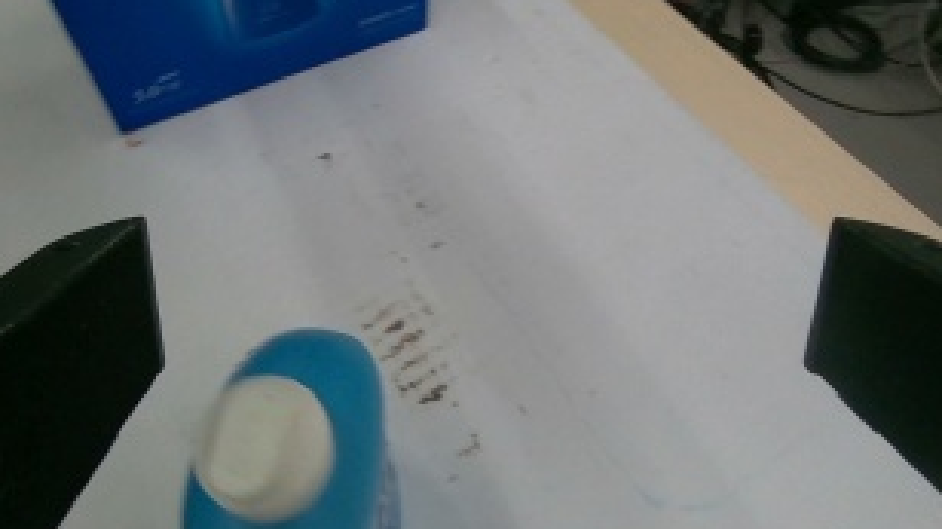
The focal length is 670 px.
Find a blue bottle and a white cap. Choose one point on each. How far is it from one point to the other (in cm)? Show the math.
Blue bottle: pixel (295, 493), depth ≈ 14.9 cm
White cap: pixel (267, 454), depth ≈ 14.5 cm
Gap in the image plane ≈ 1.2 cm
Depth gap = 14.9 − 14.5 = 0.4 cm
Total distance = √(gap in the image plane² + depth gap²) = √(1.2² + 0.4²) = 1.3 cm
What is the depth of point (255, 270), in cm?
39.7
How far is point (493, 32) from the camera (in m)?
0.52
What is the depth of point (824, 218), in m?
0.43
